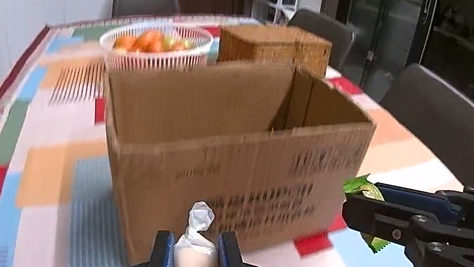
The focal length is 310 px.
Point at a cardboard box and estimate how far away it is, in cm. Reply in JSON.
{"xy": [261, 142], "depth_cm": 21.5}
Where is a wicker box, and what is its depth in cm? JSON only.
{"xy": [286, 44], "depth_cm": 62.3}
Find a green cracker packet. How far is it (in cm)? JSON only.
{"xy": [355, 187], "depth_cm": 15.3}
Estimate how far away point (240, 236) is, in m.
0.284
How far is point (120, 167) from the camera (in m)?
0.199
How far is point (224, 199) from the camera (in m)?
0.244
